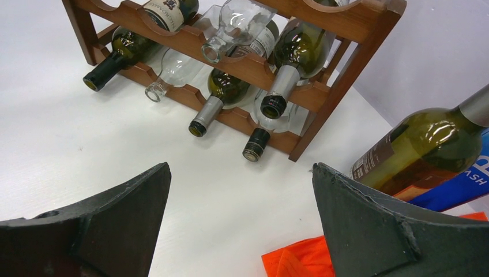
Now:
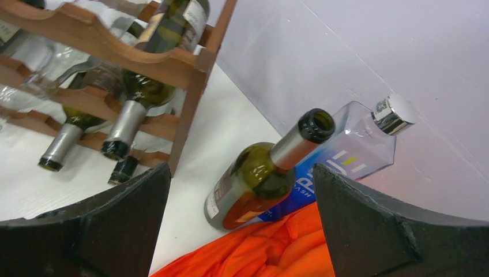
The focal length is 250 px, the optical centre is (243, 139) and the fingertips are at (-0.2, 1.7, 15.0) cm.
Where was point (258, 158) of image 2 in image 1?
[430, 122]
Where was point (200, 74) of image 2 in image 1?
[392, 16]
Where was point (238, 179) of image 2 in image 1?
[401, 146]
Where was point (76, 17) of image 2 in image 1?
out of view
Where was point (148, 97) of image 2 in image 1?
[302, 64]
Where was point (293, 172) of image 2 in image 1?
[483, 138]
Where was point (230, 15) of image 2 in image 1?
out of view
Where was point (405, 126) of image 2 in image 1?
out of view
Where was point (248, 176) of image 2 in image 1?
[418, 141]
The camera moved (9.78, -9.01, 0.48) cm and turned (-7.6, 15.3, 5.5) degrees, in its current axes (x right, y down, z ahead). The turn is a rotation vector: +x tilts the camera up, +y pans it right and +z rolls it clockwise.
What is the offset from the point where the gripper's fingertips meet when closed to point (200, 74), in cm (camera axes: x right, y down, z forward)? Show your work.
Match in image 1: (392, 16)
Lens distortion: small
With the camera's turn undone = (392, 16) rotated by (7.6, -15.3, -5.5) degrees = (307, -22)
Shift in x = 307 - 200 = 107 px
Pixels from centre = 307 - 243 = 64 px
Depth = (focal length · move right - pixels from centre · move ahead) / shift = (250 · 9.78 - 64 · 0.48) / 107 = (2445 - 30.72) / 107 = 2414.28 / 107 = 22.6 cm
Right of the camera = (x - centre x) · depth / focal length = (200 - 243) · 22.6 / 250 = -3.9 cm
Down from the camera = (y - centre y) · depth / focal length = (74 - 139) · 22.6 / 250 = -5.9 cm
From the fingertips = (right, down, depth) - fingertips = (-3.9, -5.9, 22.6) - (-0.2, 1.7, 15.0) = (-3.7, -7.6, 7.6) cm
Between the fingers? no
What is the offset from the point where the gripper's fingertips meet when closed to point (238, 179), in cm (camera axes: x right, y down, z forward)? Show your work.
Match in image 1: (401, 146)
Lens distortion: small
With the camera's turn undone = (401, 146) rotated by (7.6, -15.3, -5.5) degrees = (319, 103)
Shift in x = 319 - 238 = 81 px
Pixels from centre = 319 - 243 = 76 px
Depth = (focal length · move right - pixels from centre · move ahead) / shift = (250 · 9.78 - 76 · 0.48) / 81 = (2445 - 36.48) / 81 = 2408.52 / 81 = 29.7 cm
Right of the camera = (x - centre x) · depth / focal length = (238 - 243) · 29.7 / 250 = -0.6 cm
Down from the camera = (y - centre y) · depth / focal length = (179 - 139) · 29.7 / 250 = 4.8 cm
From the fingertips = (right, down, depth) - fingertips = (-0.6, 4.8, 29.7) - (-0.2, 1.7, 15.0) = (-0.4, 3.1, 14.7) cm
Between the fingers? no
